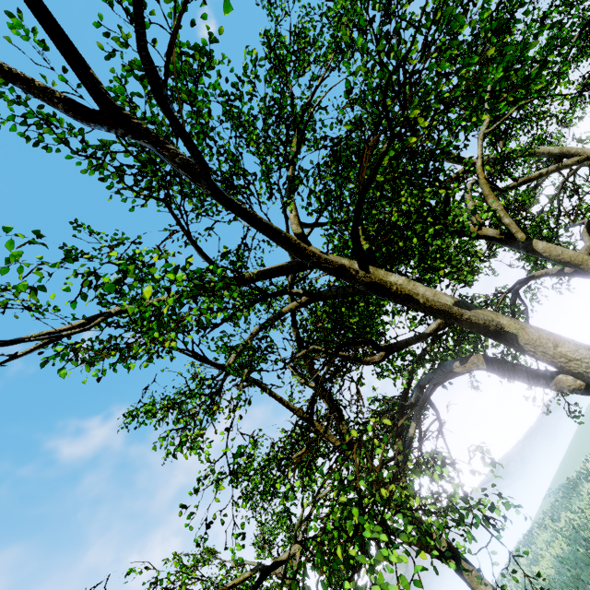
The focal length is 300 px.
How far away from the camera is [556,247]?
307 inches

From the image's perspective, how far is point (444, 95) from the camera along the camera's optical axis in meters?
5.10

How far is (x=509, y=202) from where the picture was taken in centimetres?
1195

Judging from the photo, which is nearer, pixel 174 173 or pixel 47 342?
pixel 174 173

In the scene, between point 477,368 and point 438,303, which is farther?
point 477,368

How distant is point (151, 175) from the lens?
6.75 metres

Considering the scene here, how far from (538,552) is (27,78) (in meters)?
42.4

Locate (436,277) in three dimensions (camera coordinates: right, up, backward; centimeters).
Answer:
(437, 53, -911)

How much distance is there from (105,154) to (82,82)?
522 centimetres

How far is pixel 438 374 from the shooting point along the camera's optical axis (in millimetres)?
7168

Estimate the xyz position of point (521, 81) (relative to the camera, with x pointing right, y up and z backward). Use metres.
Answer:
(3.78, 3.57, -4.93)

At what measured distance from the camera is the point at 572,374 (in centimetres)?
429

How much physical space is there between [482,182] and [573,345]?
729 centimetres

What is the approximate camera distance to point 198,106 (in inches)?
270

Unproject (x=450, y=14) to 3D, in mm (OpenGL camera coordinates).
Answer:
(2333, 4215, -4430)

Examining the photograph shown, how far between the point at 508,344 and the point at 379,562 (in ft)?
13.2

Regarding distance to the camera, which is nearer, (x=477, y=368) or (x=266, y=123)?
(x=477, y=368)

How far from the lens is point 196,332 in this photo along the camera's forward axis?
280 inches

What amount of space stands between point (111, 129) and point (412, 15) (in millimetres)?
9366

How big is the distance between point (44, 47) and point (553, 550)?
38142mm

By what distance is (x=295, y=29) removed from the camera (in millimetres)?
10688

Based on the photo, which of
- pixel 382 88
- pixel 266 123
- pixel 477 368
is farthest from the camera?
pixel 266 123

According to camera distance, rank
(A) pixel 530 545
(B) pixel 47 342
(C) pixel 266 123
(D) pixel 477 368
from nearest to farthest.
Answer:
1. (D) pixel 477 368
2. (B) pixel 47 342
3. (C) pixel 266 123
4. (A) pixel 530 545
